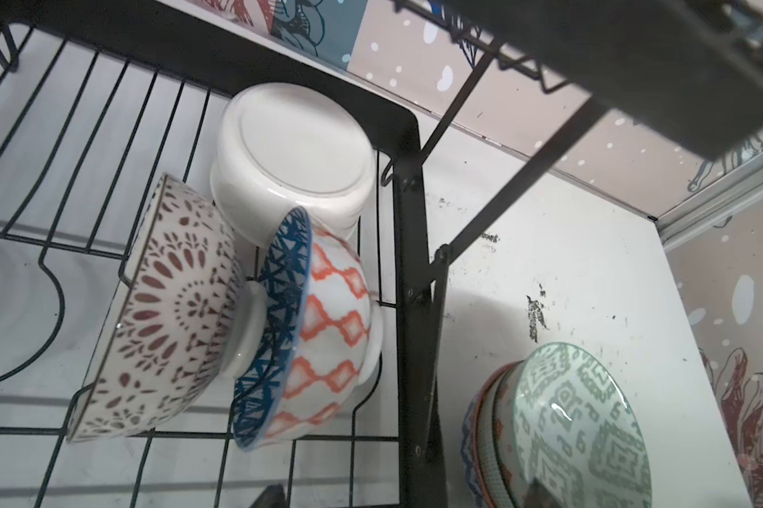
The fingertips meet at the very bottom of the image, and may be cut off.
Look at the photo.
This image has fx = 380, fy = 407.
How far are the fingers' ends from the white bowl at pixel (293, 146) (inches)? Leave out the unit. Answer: 8.2
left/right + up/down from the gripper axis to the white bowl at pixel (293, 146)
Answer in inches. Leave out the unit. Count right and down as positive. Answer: [-2.7, -2.1]
